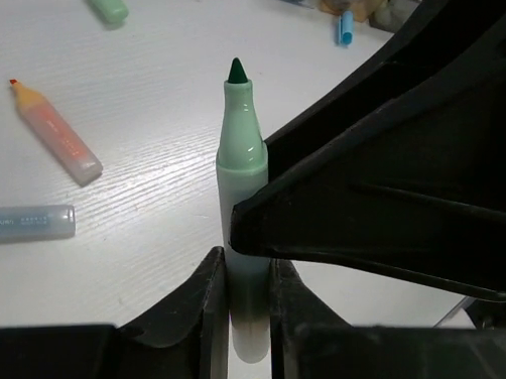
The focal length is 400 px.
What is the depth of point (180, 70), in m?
0.403
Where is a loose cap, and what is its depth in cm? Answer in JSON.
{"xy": [106, 0], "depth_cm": 37.2}
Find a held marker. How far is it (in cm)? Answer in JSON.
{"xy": [242, 157], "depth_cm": 10.3}
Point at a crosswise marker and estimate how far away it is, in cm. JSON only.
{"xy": [7, 224], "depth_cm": 28.6}
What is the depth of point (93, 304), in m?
0.306
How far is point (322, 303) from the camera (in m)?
0.091
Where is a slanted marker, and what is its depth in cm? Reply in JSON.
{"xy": [54, 132], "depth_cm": 31.8}
